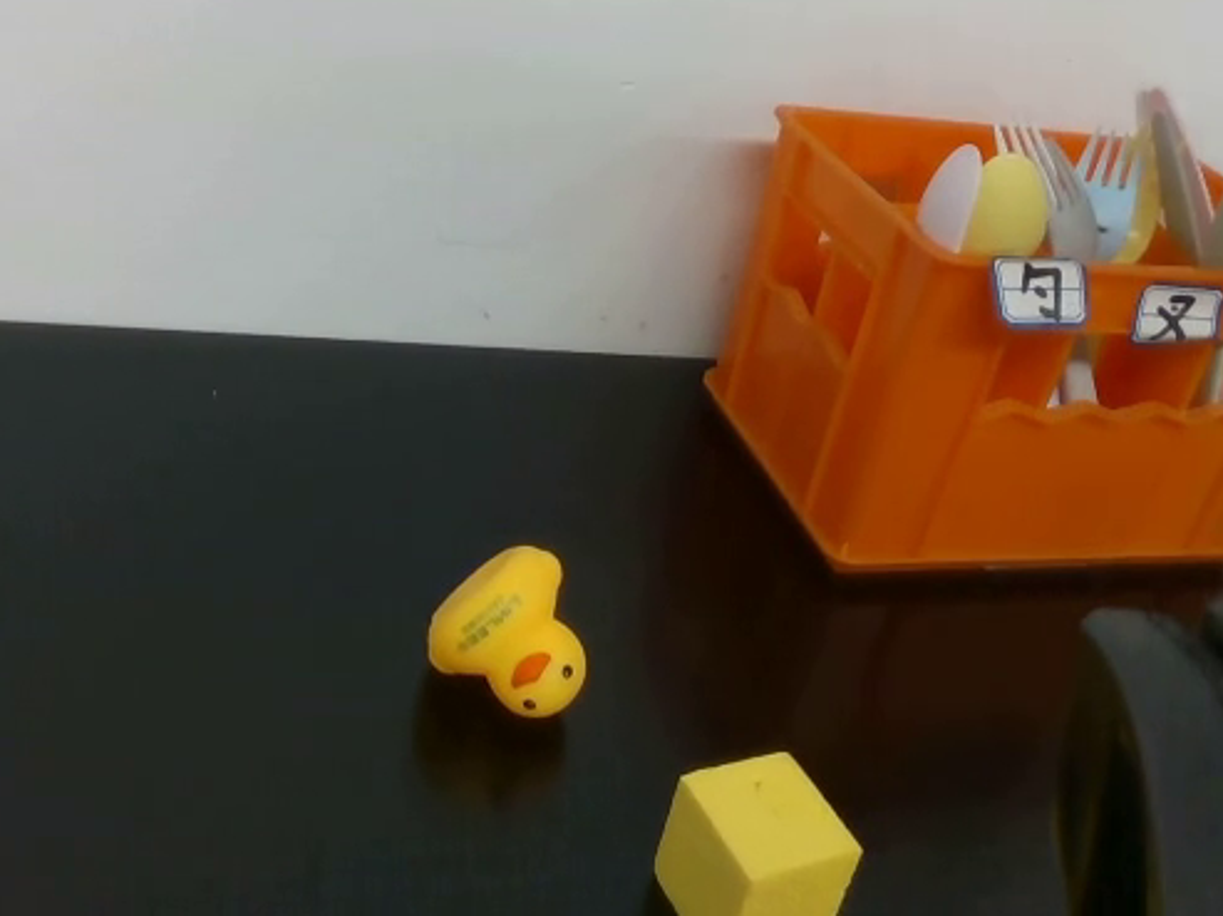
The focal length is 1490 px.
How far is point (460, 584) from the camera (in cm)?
48.4
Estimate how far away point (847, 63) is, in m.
0.643
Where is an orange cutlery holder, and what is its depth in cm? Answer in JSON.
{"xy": [986, 445], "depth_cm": 55.1}
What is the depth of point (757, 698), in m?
0.496
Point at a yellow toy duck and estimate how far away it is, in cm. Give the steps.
Position in the image: (512, 636)
Edges: (455, 590), (587, 665)
Span in pixels = sqrt((587 - 455)^2 + (665 - 590)^2) = 152 px
True span ≈ 4.7 cm
Distance = focal length * true span / span in pixels = 1490 * 4.7 / 152 = 46.1 cm
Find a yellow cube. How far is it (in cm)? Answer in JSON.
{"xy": [760, 842], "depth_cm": 38.8}
